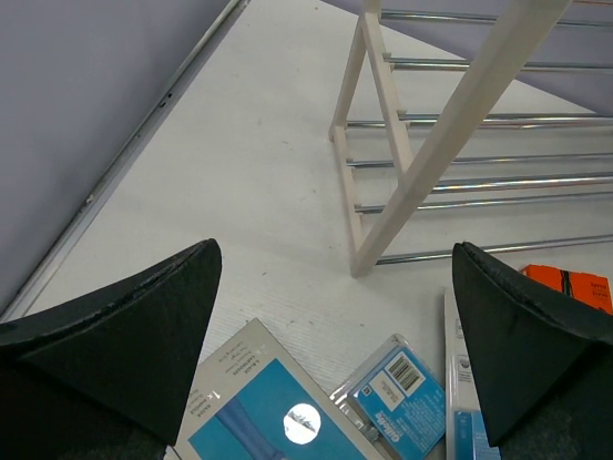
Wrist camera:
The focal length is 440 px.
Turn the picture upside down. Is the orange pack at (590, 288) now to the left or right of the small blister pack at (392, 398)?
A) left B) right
A) left
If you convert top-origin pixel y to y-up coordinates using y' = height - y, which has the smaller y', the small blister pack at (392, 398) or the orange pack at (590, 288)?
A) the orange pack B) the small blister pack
B) the small blister pack
